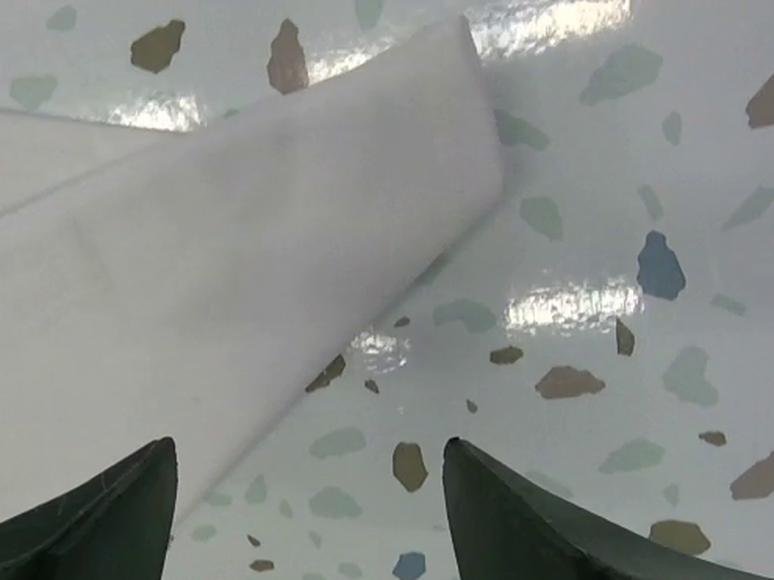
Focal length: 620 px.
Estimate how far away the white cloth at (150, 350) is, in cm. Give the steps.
True span ≈ 12.6 cm
Edge pixels: (92, 172), (198, 498)
Span in the image = √((198 − 92)² + (498 − 172)²) = 343 px
Distance = focal length × true span ÷ span in the image = 620 × 12.6 ÷ 343 = 22.8 cm
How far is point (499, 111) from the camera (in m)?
0.17
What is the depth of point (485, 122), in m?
0.17
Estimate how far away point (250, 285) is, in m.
0.21
